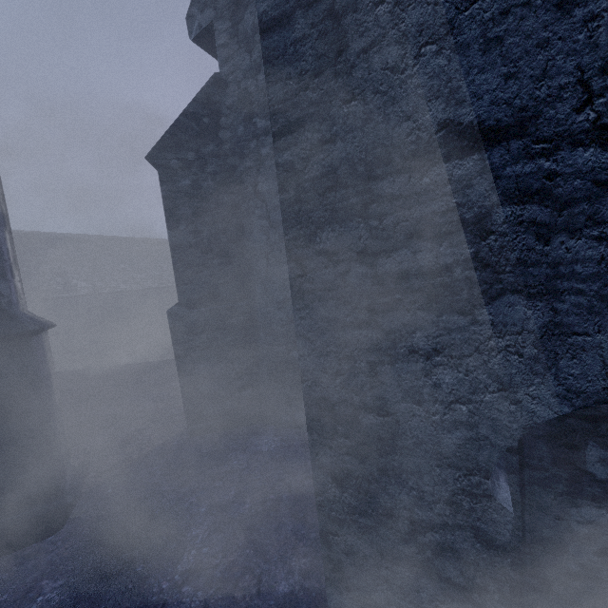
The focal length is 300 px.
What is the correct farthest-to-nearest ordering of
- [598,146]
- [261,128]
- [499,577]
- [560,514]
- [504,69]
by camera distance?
1. [261,128]
2. [560,514]
3. [499,577]
4. [504,69]
5. [598,146]

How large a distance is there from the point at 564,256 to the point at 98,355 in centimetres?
1627

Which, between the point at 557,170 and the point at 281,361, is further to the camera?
the point at 281,361

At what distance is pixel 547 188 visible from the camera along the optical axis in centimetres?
131

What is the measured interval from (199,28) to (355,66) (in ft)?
17.1

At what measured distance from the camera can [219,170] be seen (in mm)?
5133

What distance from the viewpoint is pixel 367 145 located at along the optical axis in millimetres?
1638

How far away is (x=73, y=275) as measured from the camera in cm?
2641

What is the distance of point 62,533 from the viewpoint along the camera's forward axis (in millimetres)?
3494

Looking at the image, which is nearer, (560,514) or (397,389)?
(397,389)

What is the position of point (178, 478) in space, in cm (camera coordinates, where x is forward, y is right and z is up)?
(427, -177, -245)

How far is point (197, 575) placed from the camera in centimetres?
282

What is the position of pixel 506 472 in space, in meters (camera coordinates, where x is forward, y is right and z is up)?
(2.02, 1.35, -1.12)

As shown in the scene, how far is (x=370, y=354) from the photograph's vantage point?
179 cm

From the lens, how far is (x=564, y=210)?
1292 mm

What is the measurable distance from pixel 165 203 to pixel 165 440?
4094mm

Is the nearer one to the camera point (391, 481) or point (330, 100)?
point (330, 100)

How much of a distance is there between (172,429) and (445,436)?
5.49 m

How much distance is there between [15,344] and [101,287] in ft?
92.1

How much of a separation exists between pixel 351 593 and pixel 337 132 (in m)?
2.98

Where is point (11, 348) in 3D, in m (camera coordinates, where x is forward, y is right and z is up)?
(3.32, -3.19, -0.48)

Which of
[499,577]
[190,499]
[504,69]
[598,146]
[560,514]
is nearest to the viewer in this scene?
[598,146]

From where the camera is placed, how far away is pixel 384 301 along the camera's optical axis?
1.71m
